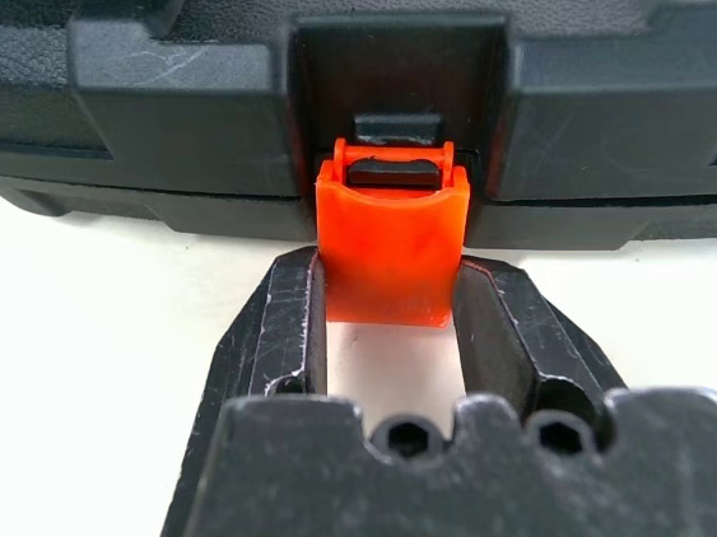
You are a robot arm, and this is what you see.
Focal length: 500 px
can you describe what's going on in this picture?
a black gripper is reaching toward a dark plastic case sitting on a pale surface. its two fingers are on either side of a bright orange latch on the front of the case.
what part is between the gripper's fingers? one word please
latch
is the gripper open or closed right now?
partly open
Quick one: depth of the spot at pixel (91, 140)?
9.3 cm
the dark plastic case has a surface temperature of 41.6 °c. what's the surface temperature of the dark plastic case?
the case's surface temperature is 41.6 °c.
